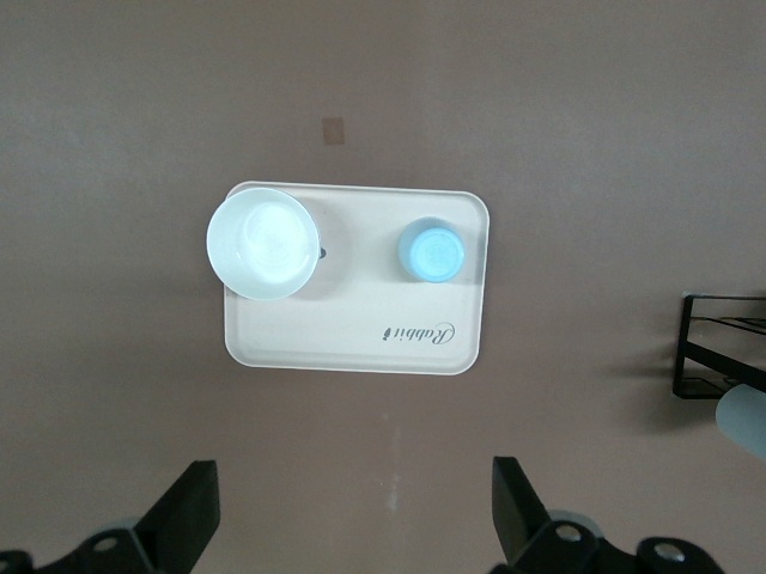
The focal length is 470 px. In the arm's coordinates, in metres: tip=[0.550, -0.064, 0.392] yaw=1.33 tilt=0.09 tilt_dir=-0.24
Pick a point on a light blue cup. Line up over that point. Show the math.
Light blue cup: pixel (432, 251)
Going straight down, the gripper lands at: (378, 284)
Gap right in the picture ≈ 0.056 m
Gap up in the picture ≈ 0.047 m
Picture right, in the arm's axes = (cos(yaw), sin(yaw)) = (cos(1.33), sin(1.33)) = (0.238, 0.971)
Picture up, in the arm's axes = (-sin(yaw), cos(yaw)) = (-0.971, 0.238)
Move = gap right * picture right + gap up * picture up = 0.056 * (0.238, 0.971) + 0.047 * (-0.971, 0.238) = (-0.032, 0.066) m
New position = tip + move = (0.550, -0.064) + (-0.032, 0.066) = (0.518, 0.002) m
Length of the move = sqrt((-0.032)^2 + 0.066^2) = 0.073 m
Already lined up (within 0.02 m)? 0.073 >= 0.02, so no
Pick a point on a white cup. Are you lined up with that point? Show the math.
White cup: pixel (265, 248)
Going straight down, the gripper lands at: (378, 284)
Gap right in the picture ≈ -0.128 m
Gap up in the picture ≈ 0.048 m
Picture right, in the arm's axes = (cos(yaw), sin(yaw)) = (cos(1.33), sin(1.33)) = (0.238, 0.971)
Picture up, in the arm's axes = (-sin(yaw), cos(yaw)) = (-0.971, 0.238)
Move = gap right * picture right + gap up * picture up = -0.128 * (0.238, 0.971) + 0.048 * (-0.971, 0.238) = (-0.077, -0.113) m
New position = tip + move = (0.550, -0.064) + (-0.077, -0.113) = (0.473, -0.177) m
Length of the move = sqrt((-0.077)^2 + (-0.113)^2) = 0.137 m
Lined up (within 0.02 m)? 0.137 >= 0.02, so no
